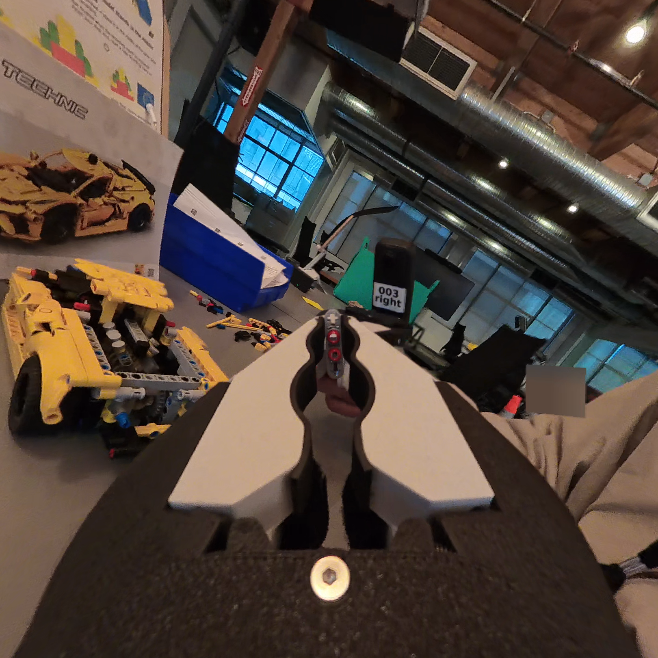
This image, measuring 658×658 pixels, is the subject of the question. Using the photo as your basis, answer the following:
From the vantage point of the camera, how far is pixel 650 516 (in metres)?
0.259

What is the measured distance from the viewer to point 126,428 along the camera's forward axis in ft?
0.663

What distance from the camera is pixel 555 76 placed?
3.276 meters

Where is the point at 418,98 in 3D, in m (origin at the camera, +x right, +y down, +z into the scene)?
(0.919, -2.310, 3.478)

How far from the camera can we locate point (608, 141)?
3251mm

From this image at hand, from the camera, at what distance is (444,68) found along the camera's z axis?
309.4 cm

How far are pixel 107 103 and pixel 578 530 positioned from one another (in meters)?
0.466

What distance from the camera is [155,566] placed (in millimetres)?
52

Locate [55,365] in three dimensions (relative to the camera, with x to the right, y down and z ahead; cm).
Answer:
(-14.9, 2.1, 18.2)

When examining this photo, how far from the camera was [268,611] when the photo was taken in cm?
4.4

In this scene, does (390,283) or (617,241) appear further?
(617,241)

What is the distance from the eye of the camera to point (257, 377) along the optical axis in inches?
3.79

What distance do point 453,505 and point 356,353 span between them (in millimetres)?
55

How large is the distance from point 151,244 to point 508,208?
534.2cm

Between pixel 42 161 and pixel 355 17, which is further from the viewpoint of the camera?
pixel 355 17

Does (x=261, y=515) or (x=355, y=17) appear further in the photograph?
(x=355, y=17)

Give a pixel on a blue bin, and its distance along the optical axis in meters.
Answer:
(213,260), 0.567 meters

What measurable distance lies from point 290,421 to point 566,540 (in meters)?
0.060
